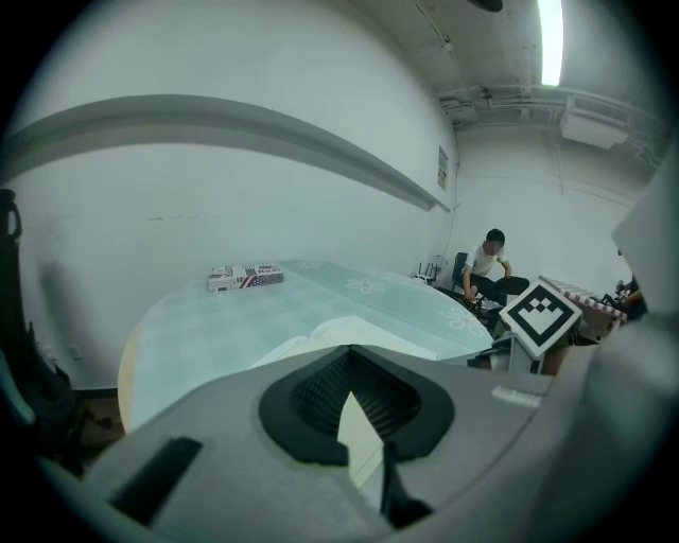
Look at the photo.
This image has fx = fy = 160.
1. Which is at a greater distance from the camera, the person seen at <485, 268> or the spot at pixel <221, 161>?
The person seen at <485, 268>.
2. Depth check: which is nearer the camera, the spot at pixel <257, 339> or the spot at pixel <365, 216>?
The spot at pixel <257, 339>.
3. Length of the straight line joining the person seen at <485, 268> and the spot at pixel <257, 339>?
2.26 m.
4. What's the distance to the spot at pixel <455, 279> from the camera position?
1.94 m.
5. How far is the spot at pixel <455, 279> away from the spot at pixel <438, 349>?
2.15 m.
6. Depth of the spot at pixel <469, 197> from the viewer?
2.06 m.
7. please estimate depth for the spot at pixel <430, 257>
2.28 m.
